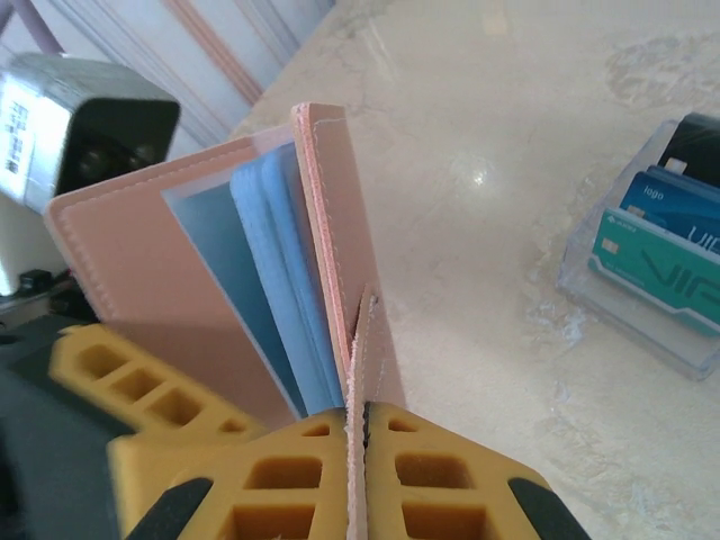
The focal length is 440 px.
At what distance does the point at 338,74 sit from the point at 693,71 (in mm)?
397

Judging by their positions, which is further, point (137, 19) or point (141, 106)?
point (137, 19)

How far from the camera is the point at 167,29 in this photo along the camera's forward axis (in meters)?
0.600

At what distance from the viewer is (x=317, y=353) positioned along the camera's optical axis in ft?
0.331

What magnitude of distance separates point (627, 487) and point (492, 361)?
0.358 ft

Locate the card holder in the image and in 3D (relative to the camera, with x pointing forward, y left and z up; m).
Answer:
[146, 281], at (0.130, 0.062, -0.004)

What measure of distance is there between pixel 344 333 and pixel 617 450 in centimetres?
26.2

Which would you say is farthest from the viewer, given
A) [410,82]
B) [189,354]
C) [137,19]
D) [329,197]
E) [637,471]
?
[137,19]

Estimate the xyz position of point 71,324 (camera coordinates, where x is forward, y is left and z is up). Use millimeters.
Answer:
(120, 78, -16)

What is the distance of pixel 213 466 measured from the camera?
6.7 cm

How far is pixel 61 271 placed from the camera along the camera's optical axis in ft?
0.479

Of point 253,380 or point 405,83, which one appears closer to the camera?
point 253,380

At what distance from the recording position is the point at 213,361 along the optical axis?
146 mm

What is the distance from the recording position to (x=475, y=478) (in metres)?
0.063

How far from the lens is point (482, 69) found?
1.569 feet

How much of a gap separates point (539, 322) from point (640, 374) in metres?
0.071

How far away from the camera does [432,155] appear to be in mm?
452

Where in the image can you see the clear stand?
(630, 321)

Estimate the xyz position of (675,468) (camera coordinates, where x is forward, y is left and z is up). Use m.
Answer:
(0.253, -0.183, -0.116)
